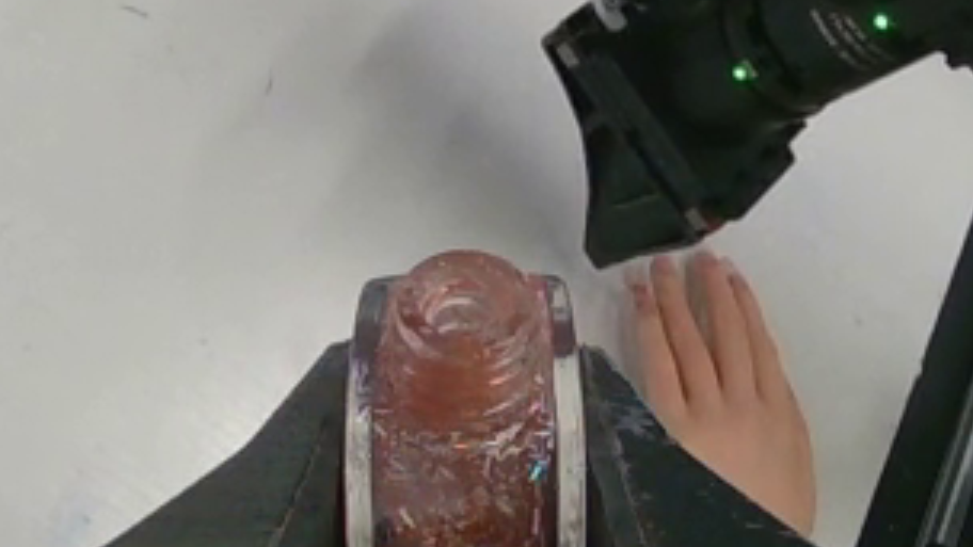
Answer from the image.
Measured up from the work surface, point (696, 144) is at 137 mm.
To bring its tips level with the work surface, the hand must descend 371 mm.
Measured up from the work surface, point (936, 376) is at 0 mm.
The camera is 509 mm above the work surface.
